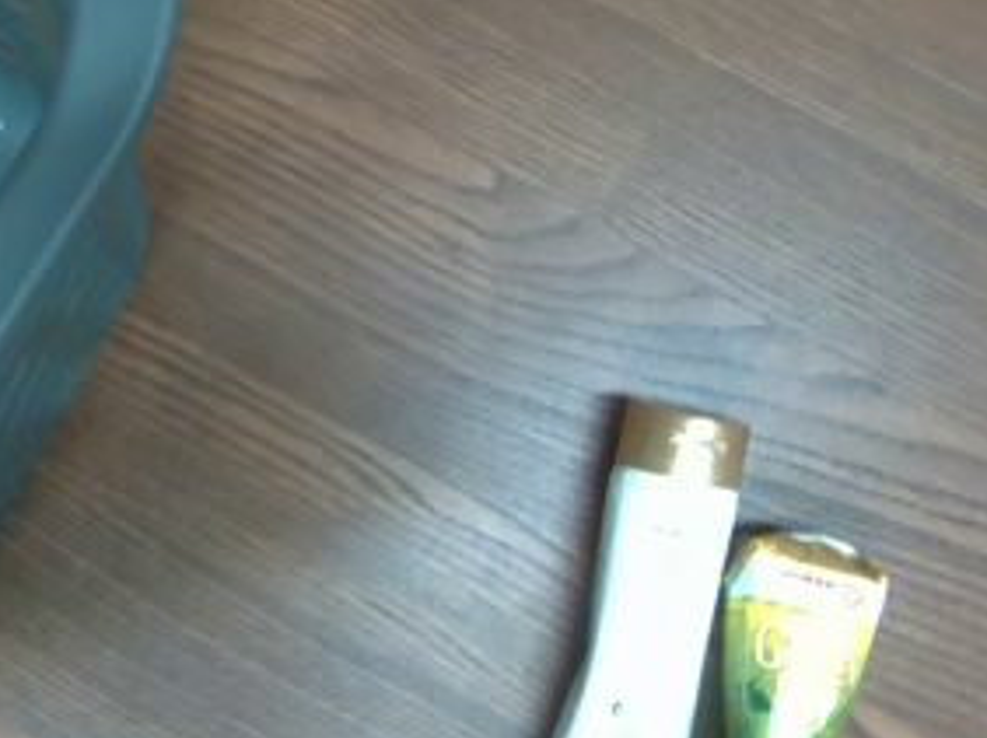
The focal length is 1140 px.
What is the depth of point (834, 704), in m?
0.414
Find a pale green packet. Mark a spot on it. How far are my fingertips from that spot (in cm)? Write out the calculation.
Where the fingertips would meet: pixel (428, 634), depth ≈ 9.5 cm
Pale green packet: pixel (803, 592), depth ≈ 41.9 cm
Forward = object depth - fingertip depth = 41.9 - 9.5 = 32.4 cm
Right of the fingertips ≈ 13.5 cm
Down from the fingertips ≈ 9.9 cm
Total distance = √(forward² + right² + down²) = √(32.4² + 13.5² + 9.9²) = 36.5 cm
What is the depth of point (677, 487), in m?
0.426
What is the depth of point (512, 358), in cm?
46.6
